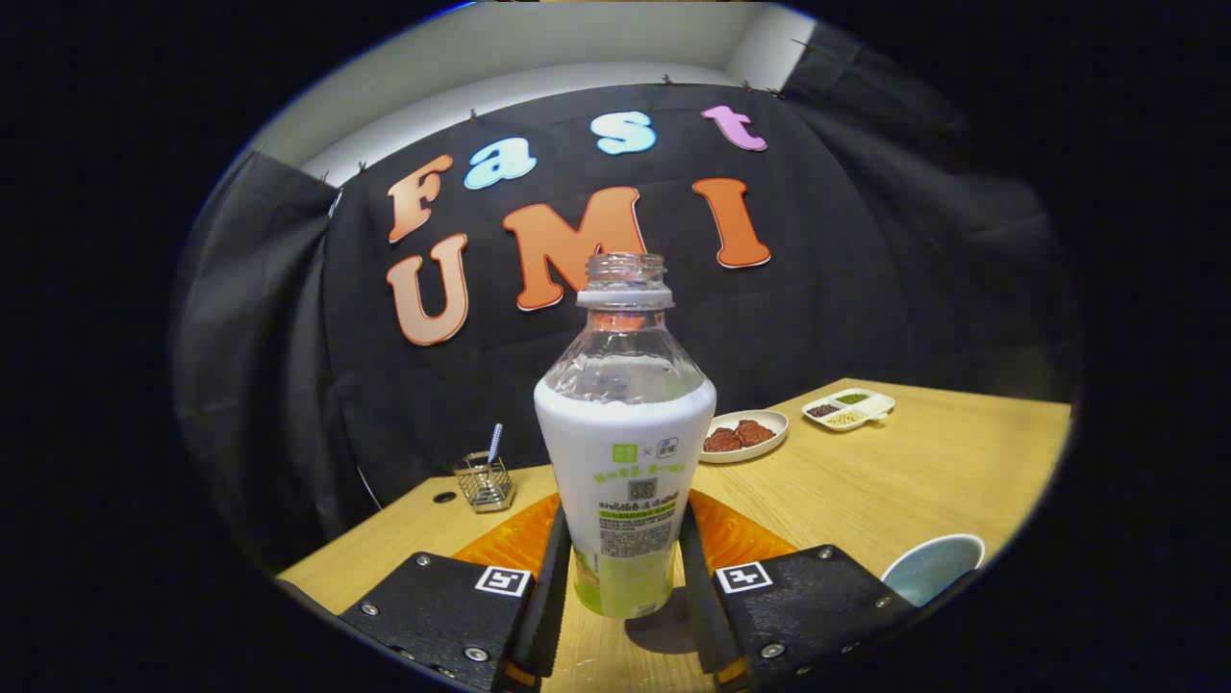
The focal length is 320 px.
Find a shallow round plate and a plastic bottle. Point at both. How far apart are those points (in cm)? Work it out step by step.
Shallow round plate: at (771, 420), depth ≈ 48.4 cm
Plastic bottle: at (626, 396), depth ≈ 8.2 cm
Difference across the image ≈ 26.9 cm
Depth difference = 48.4 - 8.2 = 40.2 cm
Total distance = √(difference across the image² + depth difference²) = √(26.9² + 40.2²) = 48.4 cm
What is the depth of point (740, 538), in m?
0.09
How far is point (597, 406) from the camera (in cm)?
8.1
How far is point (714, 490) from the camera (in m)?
0.34
